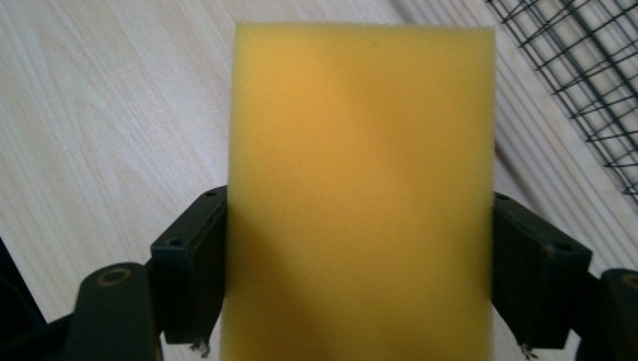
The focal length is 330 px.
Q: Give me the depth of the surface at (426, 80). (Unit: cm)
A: 8.0 centimetres.
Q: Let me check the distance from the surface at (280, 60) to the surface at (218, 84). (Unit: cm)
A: 9.1 centimetres.
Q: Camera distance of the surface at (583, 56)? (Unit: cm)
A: 14.9 centimetres.
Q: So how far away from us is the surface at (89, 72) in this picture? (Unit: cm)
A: 16.7 centimetres.
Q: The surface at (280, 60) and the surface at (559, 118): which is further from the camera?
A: The surface at (559, 118).
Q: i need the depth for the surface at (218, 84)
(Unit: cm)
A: 16.1 centimetres.
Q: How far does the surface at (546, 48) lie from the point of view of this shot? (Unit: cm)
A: 15.0 centimetres.
